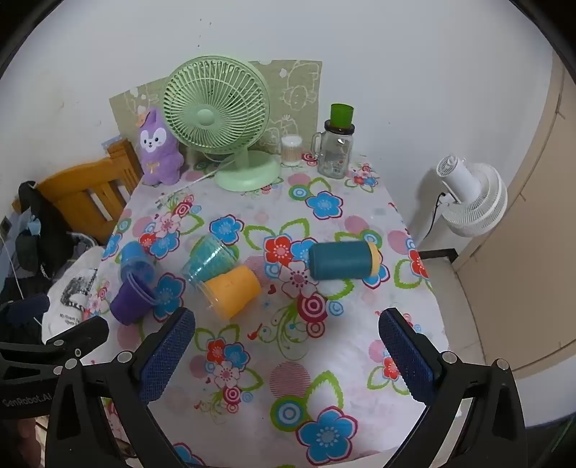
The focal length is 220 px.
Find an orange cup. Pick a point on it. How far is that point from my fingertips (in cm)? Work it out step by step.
Where the fingertips would meet: pixel (287, 307), depth ≈ 12.9 cm
Orange cup: pixel (234, 288), depth ≈ 30.0 cm
Ahead = object depth − fingertip depth = 30.0 − 12.9 = 17.1 cm
Right of the fingertips ≈ -7.2 cm
Down from the fingertips ≈ 2.2 cm
Distance = √(ahead² + right² + down²) = √(17.1² + (-7.2)² + 2.2²) = 18.7 cm
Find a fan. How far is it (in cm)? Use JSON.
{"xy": [215, 101], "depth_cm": 29.5}
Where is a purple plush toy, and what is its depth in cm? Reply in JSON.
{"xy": [161, 160], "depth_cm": 48.1}
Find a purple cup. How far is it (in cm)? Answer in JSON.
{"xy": [135, 298], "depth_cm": 28.6}
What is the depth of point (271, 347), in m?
0.303
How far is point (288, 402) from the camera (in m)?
0.252
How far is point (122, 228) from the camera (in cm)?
44.8
